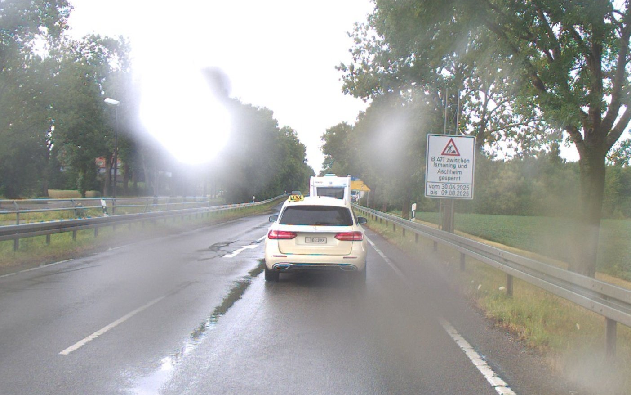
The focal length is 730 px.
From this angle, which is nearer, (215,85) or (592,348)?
(592,348)

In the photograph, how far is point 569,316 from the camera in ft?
31.0

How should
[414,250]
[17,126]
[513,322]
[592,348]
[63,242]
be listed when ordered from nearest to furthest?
[592,348]
[513,322]
[414,250]
[63,242]
[17,126]

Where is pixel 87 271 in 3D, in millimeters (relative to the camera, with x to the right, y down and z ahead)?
(-4583, 1425, 14824)

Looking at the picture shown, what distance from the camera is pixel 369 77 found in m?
35.0

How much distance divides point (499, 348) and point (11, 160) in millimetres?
59186

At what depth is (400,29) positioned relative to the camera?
1592 cm

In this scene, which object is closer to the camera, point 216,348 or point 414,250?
point 216,348

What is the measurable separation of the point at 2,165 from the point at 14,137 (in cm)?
257

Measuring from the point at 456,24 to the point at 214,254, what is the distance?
353 inches

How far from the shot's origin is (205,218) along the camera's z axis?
141 feet

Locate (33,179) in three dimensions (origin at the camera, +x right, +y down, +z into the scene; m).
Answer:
(-23.35, -1.44, 61.14)

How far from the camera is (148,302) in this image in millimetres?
10546

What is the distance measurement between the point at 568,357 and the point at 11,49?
4604cm

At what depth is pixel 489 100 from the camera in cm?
3332

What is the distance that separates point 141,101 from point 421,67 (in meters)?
34.8

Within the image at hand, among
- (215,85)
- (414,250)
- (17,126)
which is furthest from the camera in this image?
(215,85)

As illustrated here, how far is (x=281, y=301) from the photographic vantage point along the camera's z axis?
1042 cm

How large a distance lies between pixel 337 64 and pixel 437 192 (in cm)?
1064

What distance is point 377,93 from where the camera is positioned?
1620 inches

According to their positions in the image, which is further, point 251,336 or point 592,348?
point 251,336

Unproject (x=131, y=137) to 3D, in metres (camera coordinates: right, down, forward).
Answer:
(-16.33, -5.01, 65.03)

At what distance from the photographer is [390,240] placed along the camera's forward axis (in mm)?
25524
